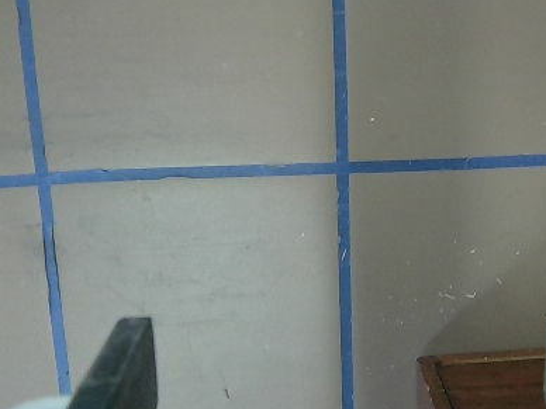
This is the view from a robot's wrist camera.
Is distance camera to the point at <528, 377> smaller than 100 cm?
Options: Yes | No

Yes

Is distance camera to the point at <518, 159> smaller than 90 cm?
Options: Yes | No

Yes

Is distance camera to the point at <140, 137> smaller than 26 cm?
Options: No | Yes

No

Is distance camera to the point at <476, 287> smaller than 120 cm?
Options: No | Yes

Yes

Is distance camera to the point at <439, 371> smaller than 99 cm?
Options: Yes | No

Yes

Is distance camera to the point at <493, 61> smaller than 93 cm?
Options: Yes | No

Yes

